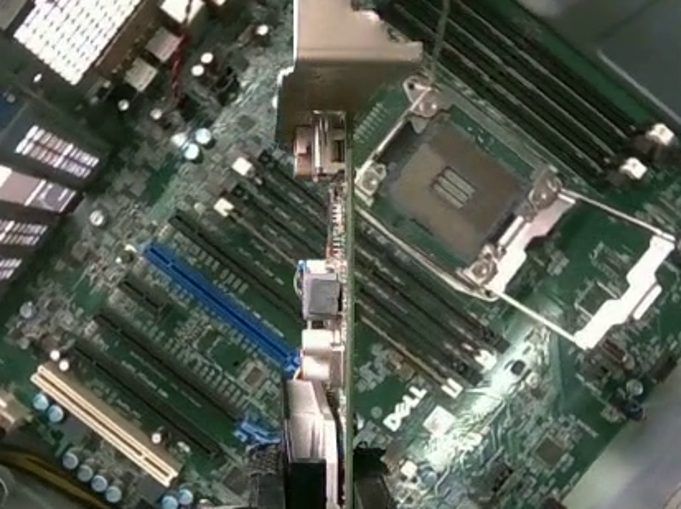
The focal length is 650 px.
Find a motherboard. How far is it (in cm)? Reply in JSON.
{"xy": [145, 338], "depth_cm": 32.6}
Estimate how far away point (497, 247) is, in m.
0.319
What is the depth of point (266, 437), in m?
0.319
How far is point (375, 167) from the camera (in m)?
0.320
